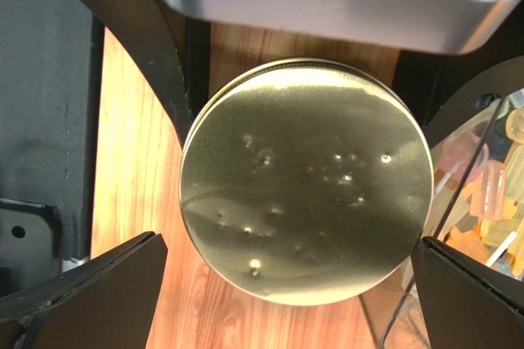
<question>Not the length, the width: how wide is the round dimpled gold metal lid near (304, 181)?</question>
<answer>Around 0.080 m.</answer>
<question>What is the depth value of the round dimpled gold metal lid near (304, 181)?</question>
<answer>Around 0.134 m.</answer>
